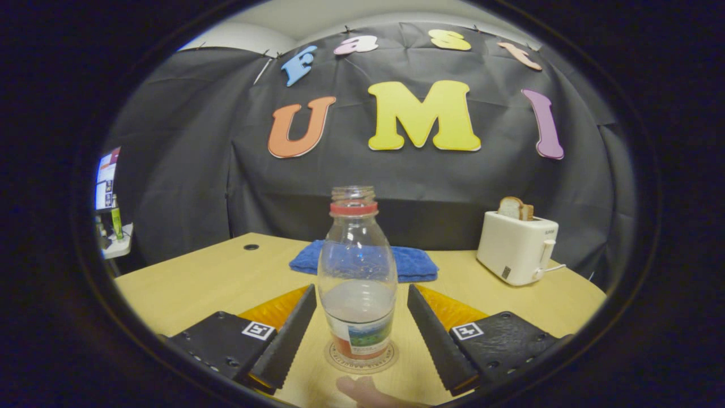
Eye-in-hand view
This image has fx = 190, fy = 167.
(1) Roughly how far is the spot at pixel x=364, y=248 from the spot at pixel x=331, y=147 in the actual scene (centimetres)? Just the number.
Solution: 59.2
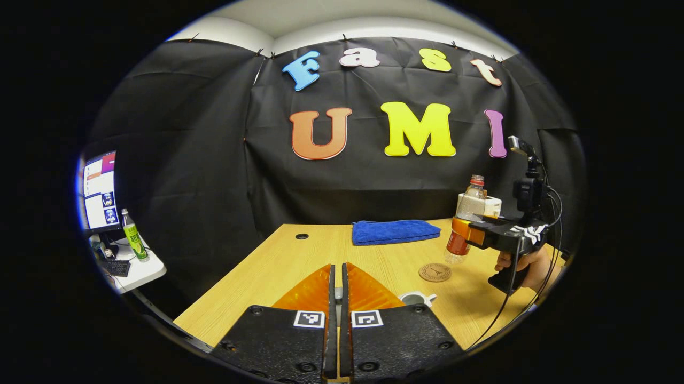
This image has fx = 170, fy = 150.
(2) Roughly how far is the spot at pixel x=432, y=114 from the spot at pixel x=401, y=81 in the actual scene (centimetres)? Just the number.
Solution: 24.9
